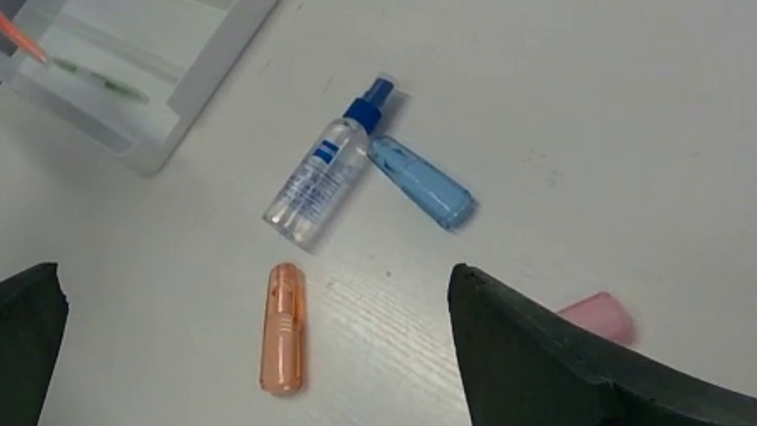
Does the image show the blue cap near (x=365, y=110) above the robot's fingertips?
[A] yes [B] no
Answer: [A] yes
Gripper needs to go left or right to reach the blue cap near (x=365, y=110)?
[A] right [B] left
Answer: [A] right
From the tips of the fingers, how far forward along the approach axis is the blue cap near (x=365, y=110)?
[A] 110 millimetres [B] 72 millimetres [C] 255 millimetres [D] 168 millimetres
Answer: [C] 255 millimetres
